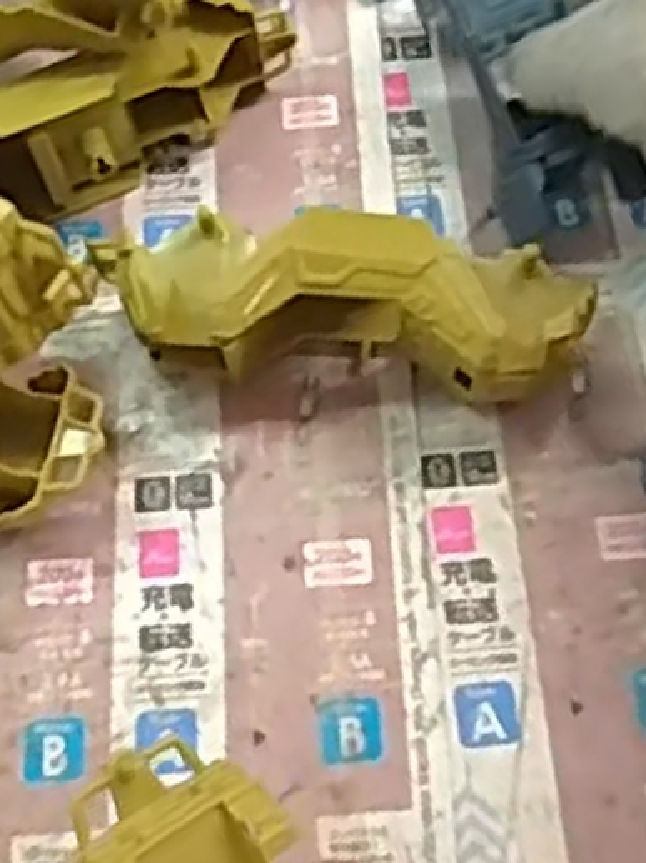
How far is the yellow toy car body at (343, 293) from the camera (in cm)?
45.5
